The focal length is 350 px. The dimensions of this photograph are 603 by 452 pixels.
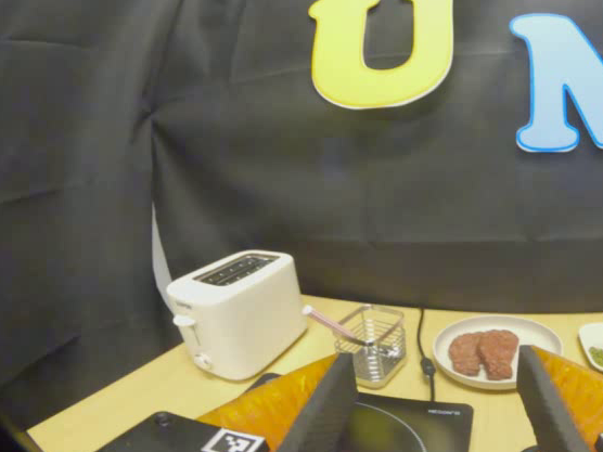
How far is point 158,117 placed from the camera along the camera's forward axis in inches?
36.16

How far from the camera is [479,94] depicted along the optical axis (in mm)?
521

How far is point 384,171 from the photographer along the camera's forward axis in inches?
24.97

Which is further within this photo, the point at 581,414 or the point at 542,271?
the point at 542,271

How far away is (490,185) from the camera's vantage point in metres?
0.541

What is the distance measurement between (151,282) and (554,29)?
114.4 centimetres

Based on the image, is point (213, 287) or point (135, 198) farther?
point (135, 198)

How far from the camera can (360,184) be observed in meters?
0.662

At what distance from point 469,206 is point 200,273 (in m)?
0.489

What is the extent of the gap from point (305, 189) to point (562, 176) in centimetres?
50.4

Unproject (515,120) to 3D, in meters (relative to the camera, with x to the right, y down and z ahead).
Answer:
(0.366, -0.215, 0.498)

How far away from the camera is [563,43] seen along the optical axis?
0.419 m

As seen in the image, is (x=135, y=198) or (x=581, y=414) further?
(x=135, y=198)

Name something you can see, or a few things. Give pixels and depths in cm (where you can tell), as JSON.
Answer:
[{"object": "wire basket", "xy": [371, 340]}, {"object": "white toaster", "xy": [240, 325], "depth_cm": 48.2}]

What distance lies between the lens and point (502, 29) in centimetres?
47.2

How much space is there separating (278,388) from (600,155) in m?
0.637

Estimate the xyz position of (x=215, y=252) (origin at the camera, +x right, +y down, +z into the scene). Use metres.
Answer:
(-0.227, 0.076, 0.881)

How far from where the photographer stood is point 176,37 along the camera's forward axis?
0.888 metres
